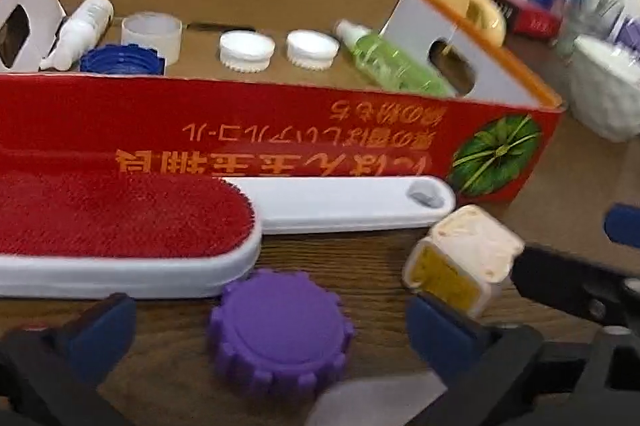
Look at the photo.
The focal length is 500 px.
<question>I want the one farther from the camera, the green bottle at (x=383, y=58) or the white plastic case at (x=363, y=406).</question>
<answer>The green bottle, I'd say.</answer>
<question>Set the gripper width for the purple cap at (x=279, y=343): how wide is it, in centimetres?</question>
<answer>Around 5.4 cm across.</answer>
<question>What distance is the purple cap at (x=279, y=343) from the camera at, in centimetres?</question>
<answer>It's roughly 17.0 cm from the lens.</answer>
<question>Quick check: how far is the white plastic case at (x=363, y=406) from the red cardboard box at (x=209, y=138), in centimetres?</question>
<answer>Close to 12.8 cm.</answer>
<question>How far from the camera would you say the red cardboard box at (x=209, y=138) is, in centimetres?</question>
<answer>That's 21.7 cm.</answer>
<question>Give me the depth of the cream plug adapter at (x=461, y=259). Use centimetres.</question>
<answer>Looks like 19.8 cm.</answer>
